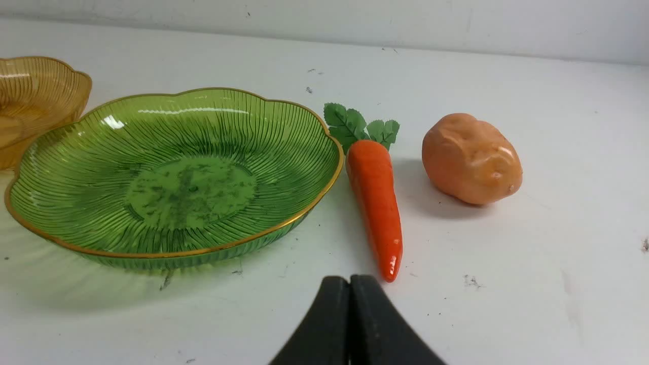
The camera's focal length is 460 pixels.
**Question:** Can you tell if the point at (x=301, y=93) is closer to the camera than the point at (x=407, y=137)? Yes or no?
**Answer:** no

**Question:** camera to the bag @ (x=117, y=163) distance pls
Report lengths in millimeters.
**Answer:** I don't see any bag in this image.

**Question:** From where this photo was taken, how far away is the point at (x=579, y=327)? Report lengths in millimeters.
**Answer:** 293mm

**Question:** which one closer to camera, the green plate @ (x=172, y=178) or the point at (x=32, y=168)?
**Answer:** the point at (x=32, y=168)

